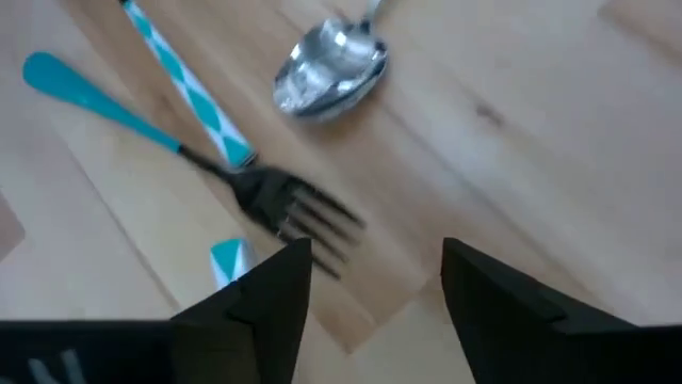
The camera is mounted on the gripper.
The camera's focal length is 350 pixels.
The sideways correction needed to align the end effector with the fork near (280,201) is 37 millimetres to the left.
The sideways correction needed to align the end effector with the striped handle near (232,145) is 58 millimetres to the left.
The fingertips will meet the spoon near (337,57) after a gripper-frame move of 14 millimetres to the left, 58 millimetres up and 43 millimetres forward.
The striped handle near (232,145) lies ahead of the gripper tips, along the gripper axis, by 44 millimetres.
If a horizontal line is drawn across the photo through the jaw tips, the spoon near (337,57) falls above it.
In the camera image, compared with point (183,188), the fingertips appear lower.
